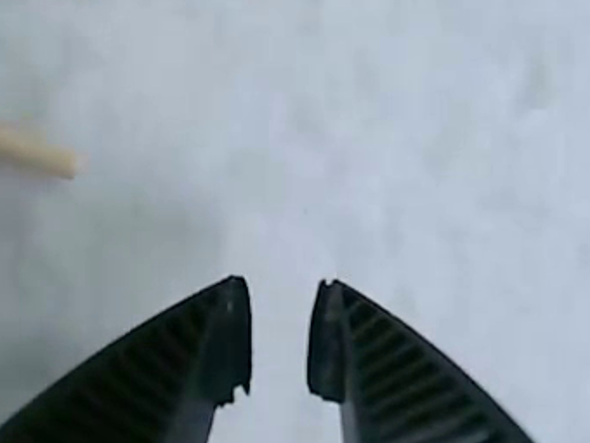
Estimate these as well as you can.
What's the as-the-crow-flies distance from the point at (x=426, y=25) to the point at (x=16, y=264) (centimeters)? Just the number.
13
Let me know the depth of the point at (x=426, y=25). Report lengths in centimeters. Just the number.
23
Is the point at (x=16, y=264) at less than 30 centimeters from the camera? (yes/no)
Yes.
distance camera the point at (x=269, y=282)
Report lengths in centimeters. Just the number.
21
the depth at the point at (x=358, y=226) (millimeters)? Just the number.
222
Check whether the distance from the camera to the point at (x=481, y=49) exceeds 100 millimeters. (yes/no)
Yes.
